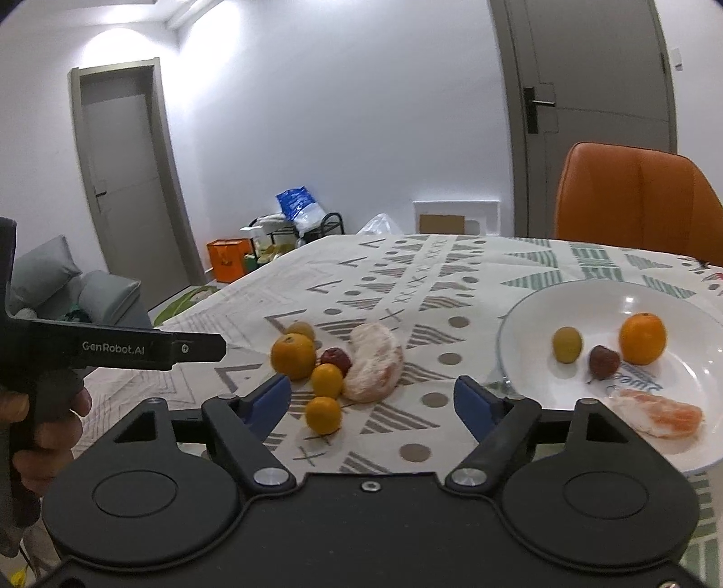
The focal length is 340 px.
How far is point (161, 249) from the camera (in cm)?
240.0
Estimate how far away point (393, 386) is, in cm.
23.6
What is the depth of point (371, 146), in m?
1.733
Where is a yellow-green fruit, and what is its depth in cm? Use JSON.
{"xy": [565, 339], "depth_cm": 21.5}
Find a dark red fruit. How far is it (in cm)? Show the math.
Pixel: (335, 356)
Edge pixels: (323, 352), (351, 367)
Span in the image = sqrt((351 - 323)^2 + (367 - 352)^2) = 32 px
Real span: about 2.4 cm
Depth = focal length * real span / span in the image = 340 * 2.4 / 32 = 25.5 cm
